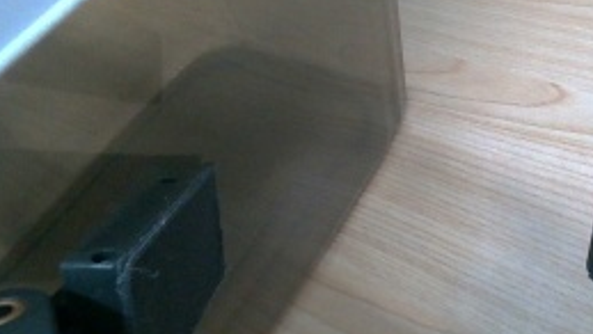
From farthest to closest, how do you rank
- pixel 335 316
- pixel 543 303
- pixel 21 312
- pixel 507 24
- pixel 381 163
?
pixel 507 24, pixel 381 163, pixel 335 316, pixel 543 303, pixel 21 312

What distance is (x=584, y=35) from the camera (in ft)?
0.605

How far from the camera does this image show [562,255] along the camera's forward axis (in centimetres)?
13.9

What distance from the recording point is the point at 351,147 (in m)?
0.182

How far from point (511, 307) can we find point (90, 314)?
4.46 inches

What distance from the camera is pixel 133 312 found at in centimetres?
6.8

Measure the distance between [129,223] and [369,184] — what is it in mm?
113

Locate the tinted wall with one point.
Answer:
[216,113]

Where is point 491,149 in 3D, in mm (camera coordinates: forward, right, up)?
(169, 69, 6)

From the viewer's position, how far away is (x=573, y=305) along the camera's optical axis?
0.130 metres

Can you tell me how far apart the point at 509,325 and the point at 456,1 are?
15.0 centimetres

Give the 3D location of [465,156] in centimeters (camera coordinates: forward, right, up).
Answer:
(17.1, 6.0, 0.4)

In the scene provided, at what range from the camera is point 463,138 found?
0.176m

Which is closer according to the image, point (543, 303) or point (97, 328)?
point (97, 328)

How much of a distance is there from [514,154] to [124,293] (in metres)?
0.139

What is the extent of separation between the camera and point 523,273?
0.460 ft

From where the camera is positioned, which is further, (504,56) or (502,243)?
(504,56)

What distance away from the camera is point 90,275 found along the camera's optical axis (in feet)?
0.218
